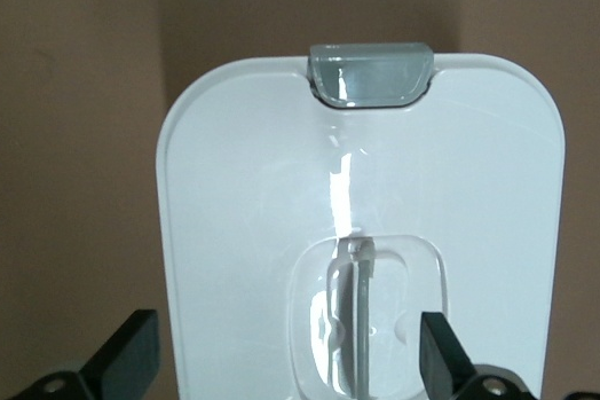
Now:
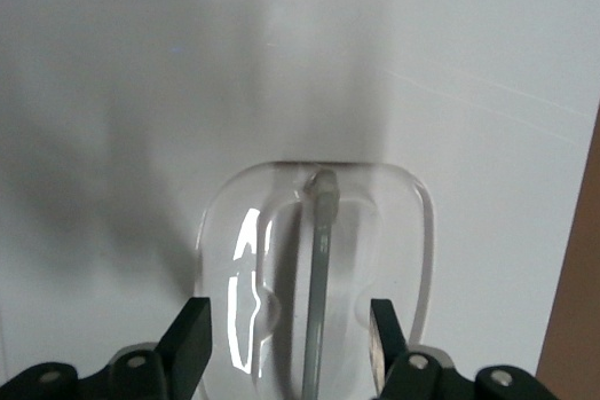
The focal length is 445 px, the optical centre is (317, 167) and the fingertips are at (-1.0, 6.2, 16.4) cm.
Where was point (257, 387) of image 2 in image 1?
[333, 384]
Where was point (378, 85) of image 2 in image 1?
[397, 187]
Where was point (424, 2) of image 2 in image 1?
[422, 134]
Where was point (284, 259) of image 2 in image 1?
[344, 299]
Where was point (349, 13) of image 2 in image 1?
[375, 147]
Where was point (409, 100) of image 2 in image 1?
[419, 194]
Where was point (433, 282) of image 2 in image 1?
[449, 310]
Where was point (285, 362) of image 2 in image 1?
[350, 367]
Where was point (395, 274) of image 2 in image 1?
[422, 304]
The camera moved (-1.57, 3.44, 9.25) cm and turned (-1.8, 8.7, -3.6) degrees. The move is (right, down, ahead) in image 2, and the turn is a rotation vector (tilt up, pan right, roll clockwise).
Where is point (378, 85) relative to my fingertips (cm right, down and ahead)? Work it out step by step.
Match in image 1: (397, 187)
Lens distortion: small
Corrected for the turn = (397, 187) rotated by (1.8, -8.7, 3.6) degrees = (328, 176)
Disparity in y = 176 - 85 = 91 px
Pixels from centre = 176 - 167 = 9 px
Depth = (focal length · move down - pixels from centre · move ahead) / disparity = (445 · 3.44 - 9 · 9.25) / 91 = (1530.8 - 83.25) / 91 = 1447.55 / 91 = 15.9 cm
Right of the camera = (x - centre x) · depth / focal length = (378 - 317) · 15.9 / 445 = 2.2 cm
Down from the camera = (y - centre y) · depth / focal length = (85 - 167) · 15.9 / 445 = -2.9 cm
Offset = (right, down, depth) - fingertips = (2.2, -2.9, 15.9) - (-1.0, 6.2, 16.4) = (3.2, -9.1, -0.5) cm
Between the fingers? no
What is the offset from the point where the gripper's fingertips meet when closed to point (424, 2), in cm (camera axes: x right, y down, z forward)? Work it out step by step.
Match in image 1: (422, 134)
Lens distortion: small
Corrected for the turn = (422, 134) rotated by (1.8, -8.7, 3.6) degrees = (355, 125)
Disparity in y = 125 - 2 = 123 px
Pixels from centre = 125 - 167 = -42 px
Depth = (focal length · move down - pixels from centre · move ahead) / disparity = (445 · 3.44 - (-42) · 9.25) / 123 = (1530.8 - (-388.5)) / 123 = 1919.3 / 123 = 15.6 cm
Right of the camera = (x - centre x) · depth / focal length = (424 - 317) · 15.6 / 445 = 3.8 cm
Down from the camera = (y - centre y) · depth / focal length = (2 - 167) · 15.6 / 445 = -5.8 cm
Offset = (right, down, depth) - fingertips = (3.8, -5.8, 15.6) - (-1.0, 6.2, 16.4) = (4.8, -12.0, -0.8) cm
Between the fingers? no
